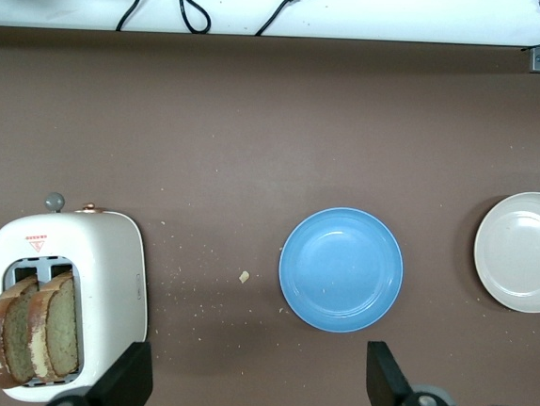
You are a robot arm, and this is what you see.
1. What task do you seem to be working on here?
I seem to be making toast, probably to serve it on a plate.
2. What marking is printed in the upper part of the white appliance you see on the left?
A red triangle below red text
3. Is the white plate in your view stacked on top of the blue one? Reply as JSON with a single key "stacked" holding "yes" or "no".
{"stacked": "no"}
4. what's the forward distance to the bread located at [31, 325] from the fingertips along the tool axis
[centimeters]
19.2 centimetres.
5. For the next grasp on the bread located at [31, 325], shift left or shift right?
Left.
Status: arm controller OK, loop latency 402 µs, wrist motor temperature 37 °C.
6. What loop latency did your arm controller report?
The reported loop latency is 402 µs.
